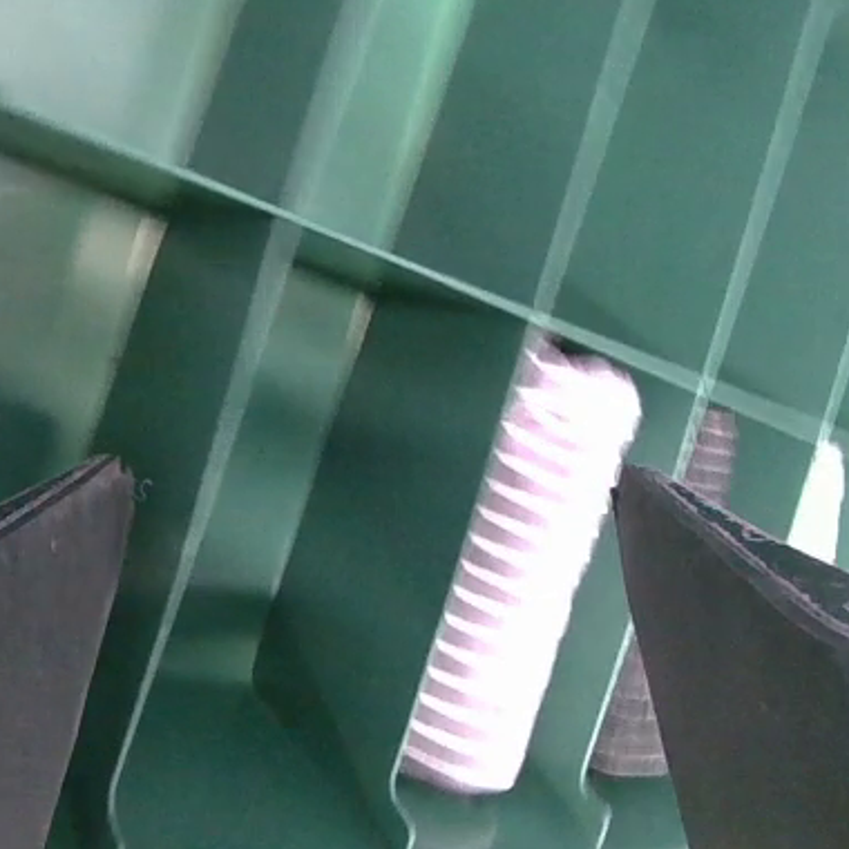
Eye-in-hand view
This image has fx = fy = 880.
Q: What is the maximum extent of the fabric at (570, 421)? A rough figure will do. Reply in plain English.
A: The longest measurement of the fabric at (570, 421) is around 102 mm.
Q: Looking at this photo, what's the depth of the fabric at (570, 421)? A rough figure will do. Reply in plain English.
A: The fabric at (570, 421) appears at a camera distance of 193 mm.
